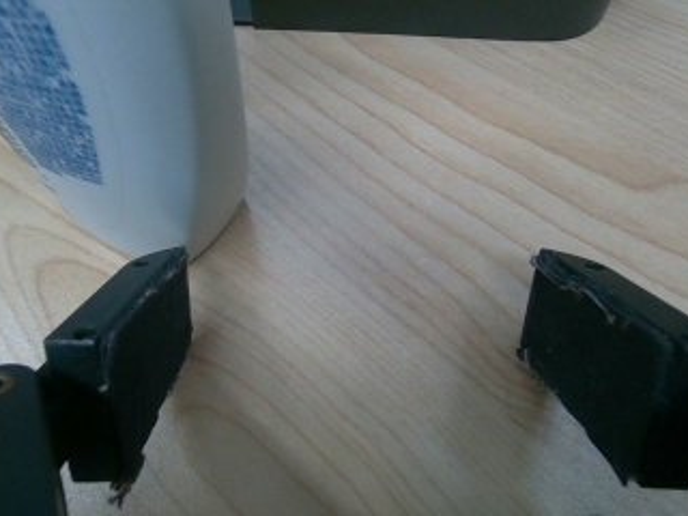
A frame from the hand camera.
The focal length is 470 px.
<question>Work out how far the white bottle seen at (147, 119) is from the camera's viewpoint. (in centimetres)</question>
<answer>6.4 cm</answer>
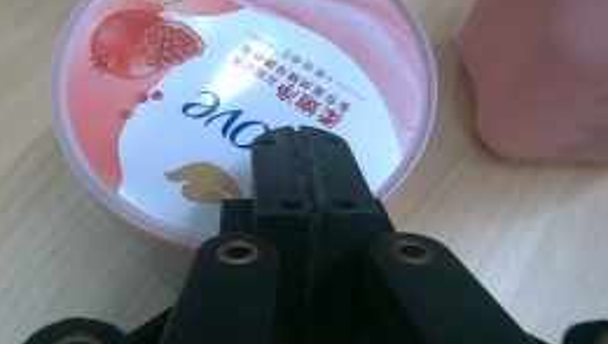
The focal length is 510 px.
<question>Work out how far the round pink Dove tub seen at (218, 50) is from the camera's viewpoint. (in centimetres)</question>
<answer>12.1 cm</answer>
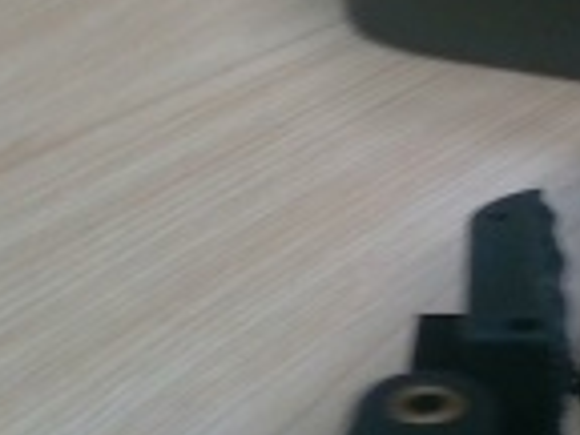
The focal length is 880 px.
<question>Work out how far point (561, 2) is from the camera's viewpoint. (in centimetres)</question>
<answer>21.1 cm</answer>
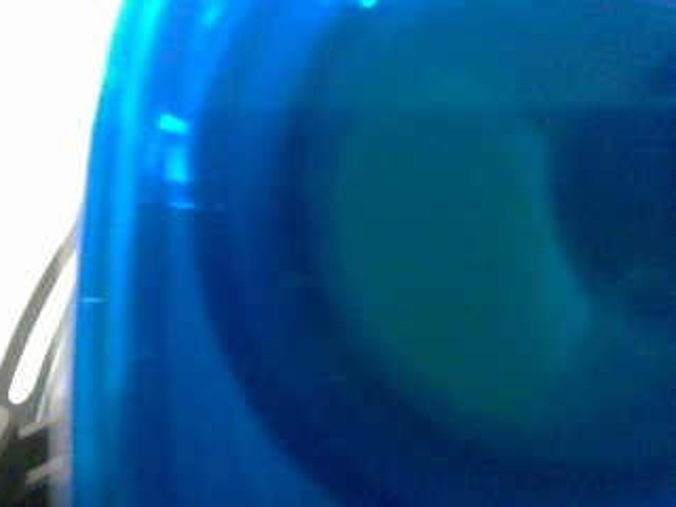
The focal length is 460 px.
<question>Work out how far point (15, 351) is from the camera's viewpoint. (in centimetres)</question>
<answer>16.6 cm</answer>
